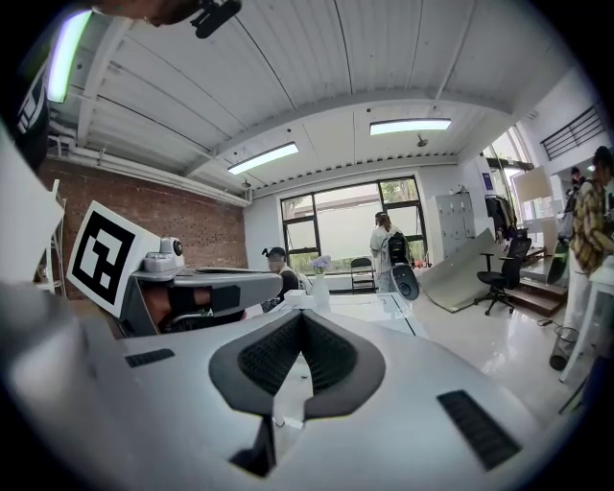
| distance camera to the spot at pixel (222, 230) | 3.23 m |
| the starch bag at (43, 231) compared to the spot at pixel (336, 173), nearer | not found |
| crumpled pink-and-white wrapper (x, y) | crumpled pink-and-white wrapper not visible |
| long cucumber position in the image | not found |
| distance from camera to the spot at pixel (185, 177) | 2.15 m |
